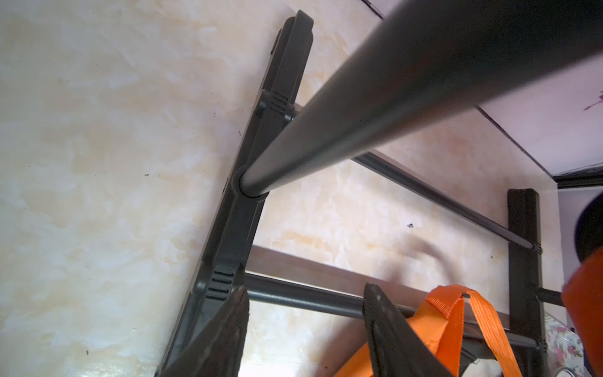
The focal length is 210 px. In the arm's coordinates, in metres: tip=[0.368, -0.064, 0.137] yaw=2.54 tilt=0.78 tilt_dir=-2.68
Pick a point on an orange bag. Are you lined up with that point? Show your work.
Orange bag: at (436, 322)
Going straight down, the gripper lands at: (249, 260)
Error right in the picture ≈ 0.193 m
Error up in the picture ≈ -0.065 m
Picture right, in the arm's axes = (cos(yaw), sin(yaw)) = (cos(2.54), sin(2.54)) = (-0.824, 0.566)
Picture up, in the arm's axes = (-sin(yaw), cos(yaw)) = (-0.566, -0.824)
Move = error right × picture right + error up × picture up = 0.193 × (-0.824, 0.566) + (-0.065) × (-0.566, -0.824) = (-0.122, 0.163) m
New position = tip + move = (0.368, -0.064) + (-0.122, 0.163) = (0.246, 0.099) m
Distance to move = √((-0.122)² + 0.163²) = 0.204 m
Lined up (within 0.02 m)? 0.204 ≥ 0.02, so no
